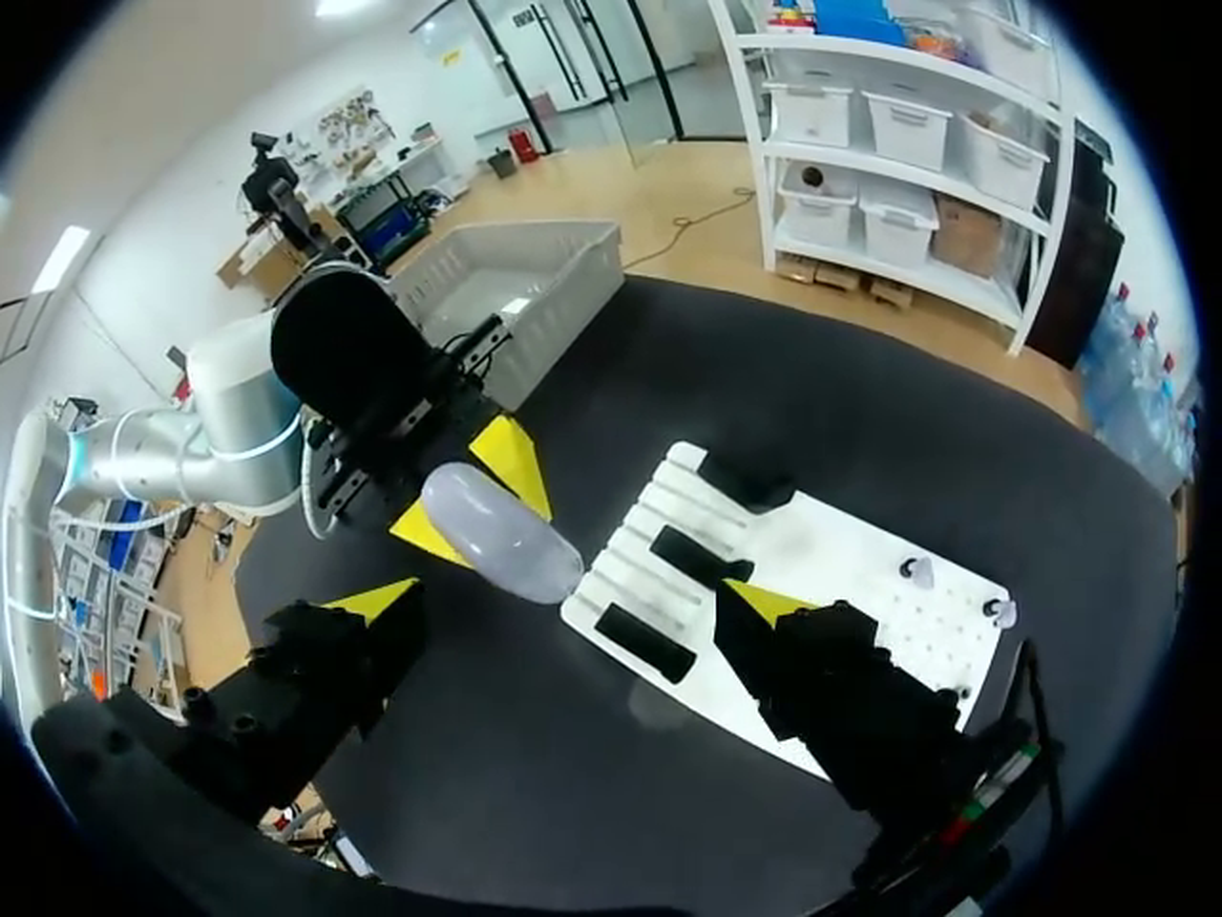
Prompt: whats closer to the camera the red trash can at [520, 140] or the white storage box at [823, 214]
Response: Should be the white storage box.

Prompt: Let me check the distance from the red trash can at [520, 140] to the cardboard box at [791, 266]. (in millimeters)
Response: My estimate is 3526 mm.

